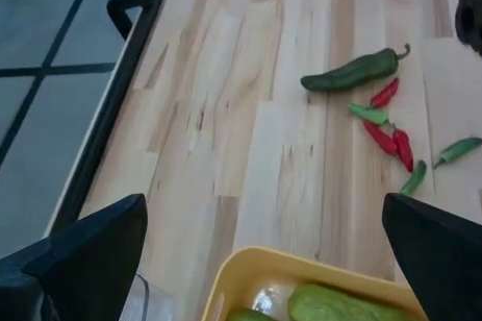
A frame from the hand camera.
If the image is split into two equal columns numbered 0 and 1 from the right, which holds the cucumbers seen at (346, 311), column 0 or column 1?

Column 0.

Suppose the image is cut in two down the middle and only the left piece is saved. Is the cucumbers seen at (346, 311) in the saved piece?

No.

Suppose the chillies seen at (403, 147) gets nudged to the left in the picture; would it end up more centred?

Yes.

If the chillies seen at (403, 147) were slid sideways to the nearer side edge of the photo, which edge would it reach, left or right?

Right.

